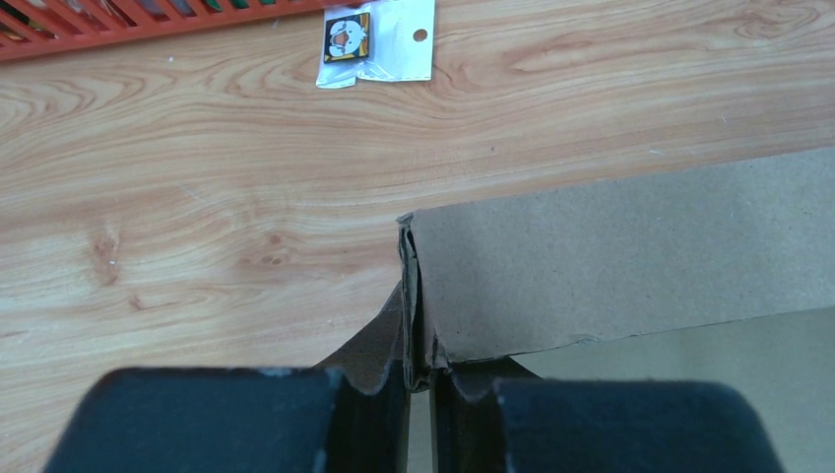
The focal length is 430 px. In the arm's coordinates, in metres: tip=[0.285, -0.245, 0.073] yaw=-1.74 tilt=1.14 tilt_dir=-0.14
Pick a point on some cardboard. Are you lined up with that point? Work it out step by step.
Cardboard: pixel (610, 260)
Going straight down, the gripper lands at: (421, 290)
Gap right in the image ≈ 0.038 m
Gap up in the image ≈ -0.004 m
Image right, in the arm's axes = (cos(yaw), sin(yaw)) = (cos(-1.74), sin(-1.74)) = (-0.168, -0.986)
Image up, in the arm's axes = (-sin(yaw), cos(yaw)) = (0.986, -0.168)
Move = gap right · image right + gap up · image up = 0.038 · (-0.168, -0.986) + (-0.004) · (0.986, -0.168) = (-0.010, -0.037) m
New position = tip + move = (0.285, -0.245) + (-0.010, -0.037) = (0.275, -0.282) m
Distance to move = √((-0.010)² + (-0.037)²) = 0.038 m
Lined up (within 0.02 m)? 0.038 ≥ 0.02, so no
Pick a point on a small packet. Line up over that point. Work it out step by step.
Small packet: pixel (378, 33)
Going straight down, the gripper lands at: (421, 290)
Gap right in the image ≈ -0.028 m
Gap up in the image ≈ 0.148 m
Image right, in the arm's axes = (cos(yaw), sin(yaw)) = (cos(-1.74), sin(-1.74)) = (-0.168, -0.986)
Image up, in the arm's axes = (-sin(yaw), cos(yaw)) = (0.986, -0.168)
Move = gap right · image right + gap up · image up = -0.028 · (-0.168, -0.986) + 0.148 · (0.986, -0.168) = (0.151, 0.003) m
New position = tip + move = (0.285, -0.245) + (0.151, 0.003) = (0.436, -0.242) m
Distance to move = √(0.151² + 0.003²) = 0.151 m
Already lined up (within 0.02 m)? 0.151 ≥ 0.02, so no
